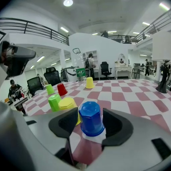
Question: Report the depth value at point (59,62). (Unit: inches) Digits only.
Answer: 223.9

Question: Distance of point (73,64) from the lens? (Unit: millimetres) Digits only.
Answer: 3631

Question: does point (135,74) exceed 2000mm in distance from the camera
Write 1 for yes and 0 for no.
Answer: 1

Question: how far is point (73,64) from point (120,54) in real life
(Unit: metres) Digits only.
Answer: 3.316

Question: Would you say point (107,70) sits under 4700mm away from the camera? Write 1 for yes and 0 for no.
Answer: 1

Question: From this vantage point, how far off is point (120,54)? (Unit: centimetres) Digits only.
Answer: 234.9

